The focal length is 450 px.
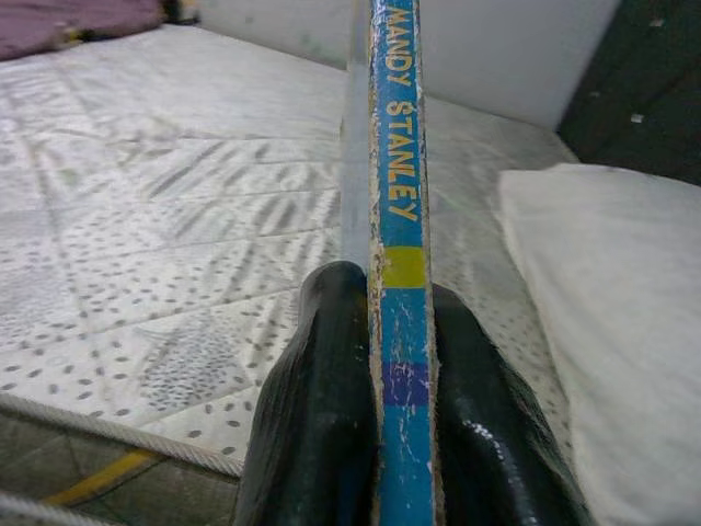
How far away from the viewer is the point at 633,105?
978 millimetres

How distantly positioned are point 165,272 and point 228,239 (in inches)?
3.57

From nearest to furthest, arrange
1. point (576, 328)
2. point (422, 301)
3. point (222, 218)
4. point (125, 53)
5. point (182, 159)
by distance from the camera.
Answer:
point (422, 301)
point (576, 328)
point (222, 218)
point (182, 159)
point (125, 53)

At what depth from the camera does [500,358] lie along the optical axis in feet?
0.220

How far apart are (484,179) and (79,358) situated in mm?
777

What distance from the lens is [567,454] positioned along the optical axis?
382 millimetres

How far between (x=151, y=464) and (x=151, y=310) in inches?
5.53

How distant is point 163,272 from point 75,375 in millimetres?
136

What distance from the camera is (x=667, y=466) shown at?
0.989ft

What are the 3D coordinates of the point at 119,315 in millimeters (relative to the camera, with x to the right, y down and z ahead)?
(-201, 46, 385)

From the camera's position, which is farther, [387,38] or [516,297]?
[516,297]

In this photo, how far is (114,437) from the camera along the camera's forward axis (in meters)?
0.305

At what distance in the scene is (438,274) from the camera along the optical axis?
0.571 m

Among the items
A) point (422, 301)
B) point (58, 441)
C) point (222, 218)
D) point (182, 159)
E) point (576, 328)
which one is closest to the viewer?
point (422, 301)

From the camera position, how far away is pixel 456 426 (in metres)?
0.058

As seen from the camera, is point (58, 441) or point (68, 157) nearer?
point (58, 441)

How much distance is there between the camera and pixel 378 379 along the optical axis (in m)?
0.061

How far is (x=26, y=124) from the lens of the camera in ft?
2.065

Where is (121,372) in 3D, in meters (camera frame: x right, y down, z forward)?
(-0.177, 0.085, 0.342)

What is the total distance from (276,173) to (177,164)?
0.142 m

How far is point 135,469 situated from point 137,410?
3.9 centimetres

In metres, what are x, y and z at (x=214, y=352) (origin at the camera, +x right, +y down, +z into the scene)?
(-0.117, 0.077, 0.378)

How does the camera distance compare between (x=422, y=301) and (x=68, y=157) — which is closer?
(x=422, y=301)
